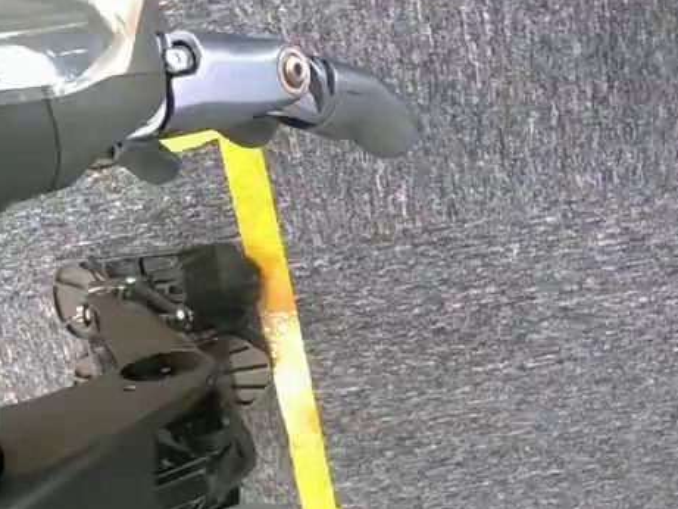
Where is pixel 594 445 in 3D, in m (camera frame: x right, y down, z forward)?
(0.257, 0.194, 0.668)

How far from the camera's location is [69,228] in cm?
55.9

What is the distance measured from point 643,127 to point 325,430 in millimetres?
398

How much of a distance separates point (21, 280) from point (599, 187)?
53.4cm

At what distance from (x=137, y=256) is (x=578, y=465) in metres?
0.489

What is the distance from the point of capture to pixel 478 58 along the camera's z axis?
0.567 m

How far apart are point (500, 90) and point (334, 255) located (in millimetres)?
200

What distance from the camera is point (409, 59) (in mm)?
561

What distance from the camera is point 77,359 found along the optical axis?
0.590 meters

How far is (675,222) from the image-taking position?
2.043 ft

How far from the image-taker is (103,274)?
0.556 m

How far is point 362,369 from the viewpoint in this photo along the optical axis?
620 millimetres

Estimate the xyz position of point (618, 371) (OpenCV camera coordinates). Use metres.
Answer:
(0.270, 0.116, 0.652)

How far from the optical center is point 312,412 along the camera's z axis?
2.048 ft

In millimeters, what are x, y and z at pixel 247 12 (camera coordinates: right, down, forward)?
(-77, -200, 536)

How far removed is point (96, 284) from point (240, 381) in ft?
0.530

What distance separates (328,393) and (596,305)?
0.266 metres

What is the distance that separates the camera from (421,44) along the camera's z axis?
559 mm
